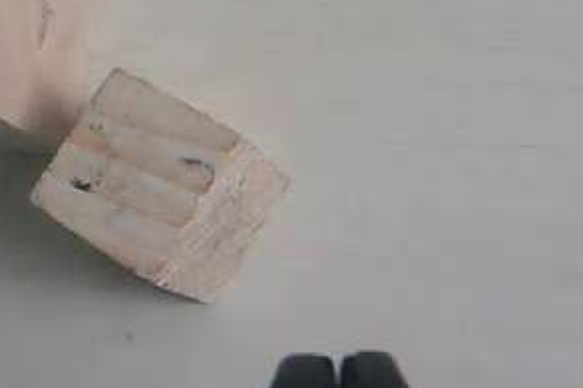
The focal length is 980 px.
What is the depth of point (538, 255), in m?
0.299
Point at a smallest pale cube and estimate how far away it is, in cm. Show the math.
Location: (154, 182)
Edges: (73, 133), (249, 241)
Size in the image = √((249 − 73)² + (241 − 133)²) = 206 px
Real size ≈ 6.5 cm
Distance = focal length × real size / size in the image = 980 × 6.5 / 206 = 30.9 cm
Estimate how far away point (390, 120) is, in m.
0.325
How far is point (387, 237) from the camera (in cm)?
31.4
